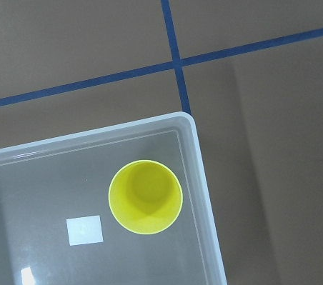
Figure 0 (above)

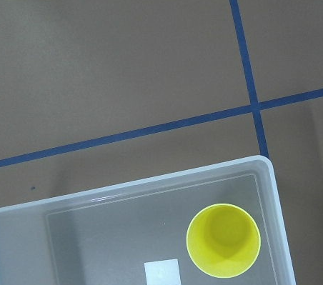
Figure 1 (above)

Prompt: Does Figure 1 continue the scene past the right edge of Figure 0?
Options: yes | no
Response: no

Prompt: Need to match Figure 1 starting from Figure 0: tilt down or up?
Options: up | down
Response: up

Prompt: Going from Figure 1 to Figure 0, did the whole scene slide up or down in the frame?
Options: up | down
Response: up

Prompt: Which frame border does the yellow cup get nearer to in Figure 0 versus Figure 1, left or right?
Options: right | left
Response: left

